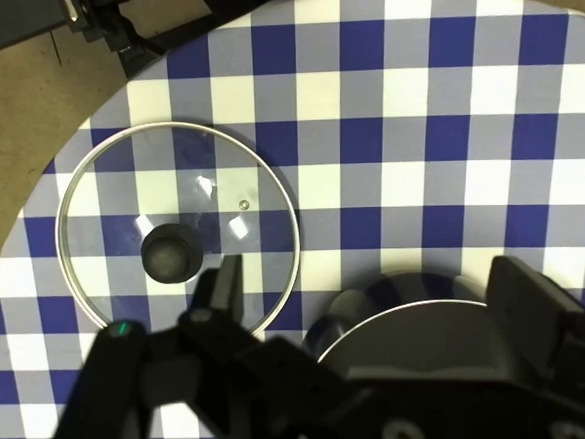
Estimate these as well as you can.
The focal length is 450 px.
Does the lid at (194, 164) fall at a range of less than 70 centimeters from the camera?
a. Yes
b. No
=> a
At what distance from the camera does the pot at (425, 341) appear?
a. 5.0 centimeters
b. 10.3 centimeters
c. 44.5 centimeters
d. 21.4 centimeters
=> c
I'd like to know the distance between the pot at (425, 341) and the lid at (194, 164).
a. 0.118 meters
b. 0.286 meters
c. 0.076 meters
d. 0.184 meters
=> b
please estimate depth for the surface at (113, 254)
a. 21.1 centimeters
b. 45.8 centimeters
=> b
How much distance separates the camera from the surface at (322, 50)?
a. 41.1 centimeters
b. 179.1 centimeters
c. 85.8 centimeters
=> a
